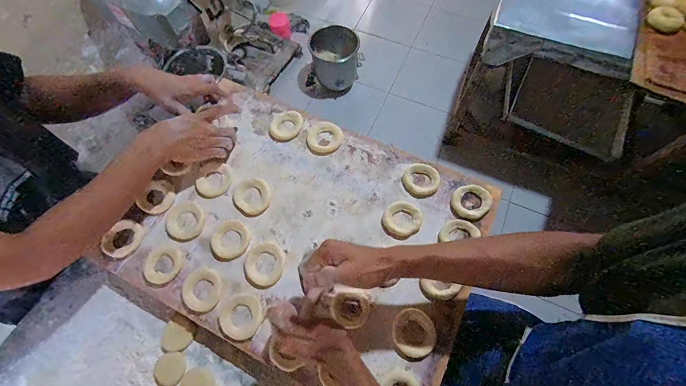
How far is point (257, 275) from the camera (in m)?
0.497
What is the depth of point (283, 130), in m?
0.597
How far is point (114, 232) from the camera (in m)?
0.517
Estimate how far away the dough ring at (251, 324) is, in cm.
47.1
